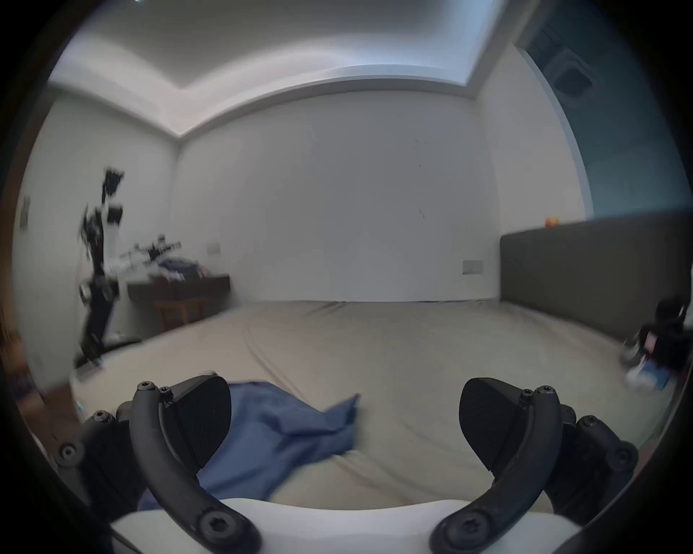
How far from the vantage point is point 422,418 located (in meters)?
0.333

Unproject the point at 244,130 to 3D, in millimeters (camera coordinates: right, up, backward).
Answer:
(-985, 1426, -1490)

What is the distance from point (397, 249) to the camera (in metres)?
1.426

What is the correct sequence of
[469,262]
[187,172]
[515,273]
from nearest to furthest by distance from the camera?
[515,273] < [469,262] < [187,172]

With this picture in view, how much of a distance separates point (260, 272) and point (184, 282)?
615 millimetres

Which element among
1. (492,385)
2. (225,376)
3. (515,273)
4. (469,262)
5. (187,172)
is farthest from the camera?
(187,172)

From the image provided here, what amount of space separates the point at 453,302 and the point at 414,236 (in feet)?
1.780

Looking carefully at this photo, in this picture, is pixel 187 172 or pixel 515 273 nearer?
pixel 515 273

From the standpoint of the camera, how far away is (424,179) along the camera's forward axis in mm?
1353

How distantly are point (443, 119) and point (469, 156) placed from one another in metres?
0.401

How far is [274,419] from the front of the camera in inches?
12.77

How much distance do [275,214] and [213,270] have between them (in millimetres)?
810

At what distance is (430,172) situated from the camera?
1342 millimetres

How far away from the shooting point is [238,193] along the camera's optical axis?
154.7 centimetres

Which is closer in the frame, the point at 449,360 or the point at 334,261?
the point at 449,360

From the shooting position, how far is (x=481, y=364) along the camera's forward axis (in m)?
0.492

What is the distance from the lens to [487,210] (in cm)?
129.9

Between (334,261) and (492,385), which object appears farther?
(334,261)

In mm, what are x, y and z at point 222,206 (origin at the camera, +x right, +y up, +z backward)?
(-1130, 646, -1579)

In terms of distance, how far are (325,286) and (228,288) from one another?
2.914ft

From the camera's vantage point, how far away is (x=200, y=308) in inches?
55.80

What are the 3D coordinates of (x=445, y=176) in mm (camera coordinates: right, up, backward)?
(749, 769, -1328)

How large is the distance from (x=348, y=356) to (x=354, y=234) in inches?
39.00
